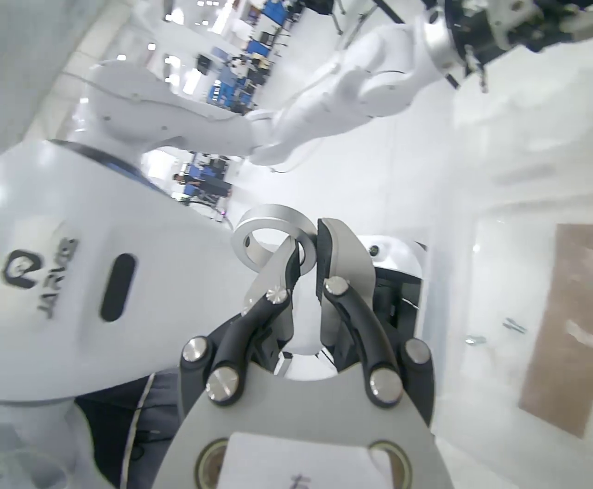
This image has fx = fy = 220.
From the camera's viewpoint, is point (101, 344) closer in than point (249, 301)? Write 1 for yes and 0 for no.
0
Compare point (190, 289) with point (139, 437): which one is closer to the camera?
Point (190, 289)
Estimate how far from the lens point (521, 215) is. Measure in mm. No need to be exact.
Roughly 284 mm
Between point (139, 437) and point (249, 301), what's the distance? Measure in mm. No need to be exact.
Roughly 598 mm
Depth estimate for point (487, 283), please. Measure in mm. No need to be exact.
Roughly 294 mm
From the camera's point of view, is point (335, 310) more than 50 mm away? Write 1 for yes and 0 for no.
1
